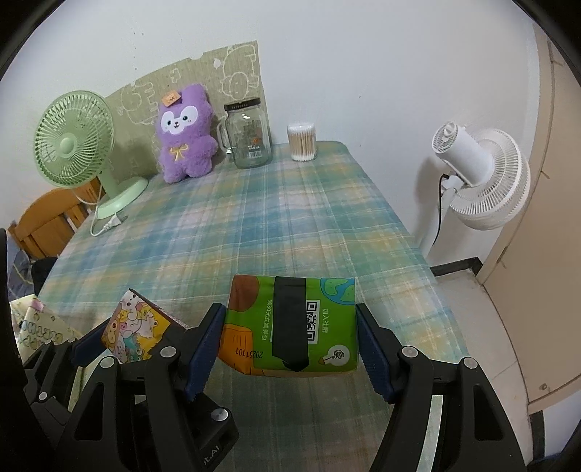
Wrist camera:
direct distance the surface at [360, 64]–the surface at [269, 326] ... 56.9 centimetres
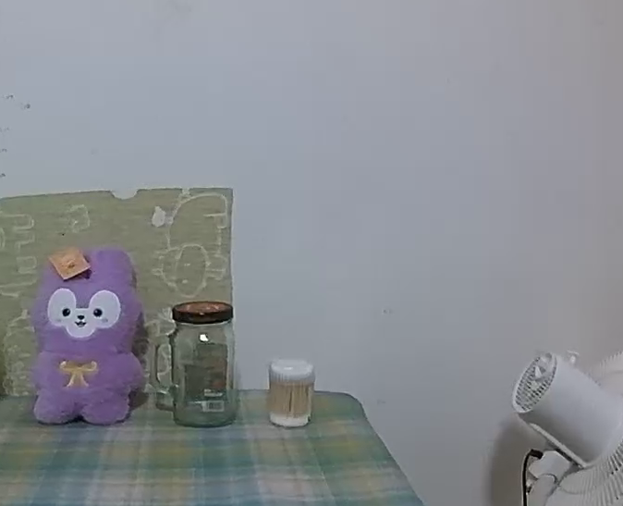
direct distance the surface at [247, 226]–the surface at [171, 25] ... 29.1 centimetres
